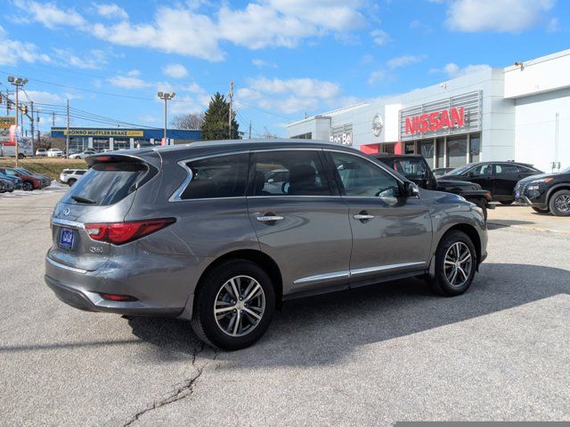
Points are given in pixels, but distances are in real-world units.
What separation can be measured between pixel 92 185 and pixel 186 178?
0.88 meters

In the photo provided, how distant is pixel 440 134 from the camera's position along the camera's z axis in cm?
3081

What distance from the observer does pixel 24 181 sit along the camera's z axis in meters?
37.8

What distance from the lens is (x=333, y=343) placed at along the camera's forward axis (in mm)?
4332

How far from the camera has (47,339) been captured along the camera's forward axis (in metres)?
4.53

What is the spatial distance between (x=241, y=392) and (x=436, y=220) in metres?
3.07

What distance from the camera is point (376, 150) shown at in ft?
129

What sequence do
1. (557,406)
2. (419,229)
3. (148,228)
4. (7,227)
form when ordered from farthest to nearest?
(7,227)
(419,229)
(148,228)
(557,406)

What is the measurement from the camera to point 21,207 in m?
20.8

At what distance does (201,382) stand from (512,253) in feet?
21.9

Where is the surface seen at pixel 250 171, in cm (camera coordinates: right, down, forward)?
(-30, -37, 441)

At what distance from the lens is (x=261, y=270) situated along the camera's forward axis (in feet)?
13.9

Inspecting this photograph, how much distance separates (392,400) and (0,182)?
33.2 metres

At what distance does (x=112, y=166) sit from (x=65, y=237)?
713mm

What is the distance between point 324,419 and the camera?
121 inches

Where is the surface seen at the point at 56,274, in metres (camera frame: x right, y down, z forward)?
(-1.91, 0.51, 4.17)

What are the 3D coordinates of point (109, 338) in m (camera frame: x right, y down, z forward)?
(-1.59, 1.14, 4.54)

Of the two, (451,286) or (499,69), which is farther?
(499,69)

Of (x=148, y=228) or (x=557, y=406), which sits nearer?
(x=557, y=406)

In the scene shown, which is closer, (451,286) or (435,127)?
(451,286)

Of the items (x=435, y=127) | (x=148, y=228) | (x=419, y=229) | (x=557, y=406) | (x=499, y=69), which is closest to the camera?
(x=557, y=406)

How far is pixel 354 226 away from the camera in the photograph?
15.8 ft

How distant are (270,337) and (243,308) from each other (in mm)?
509
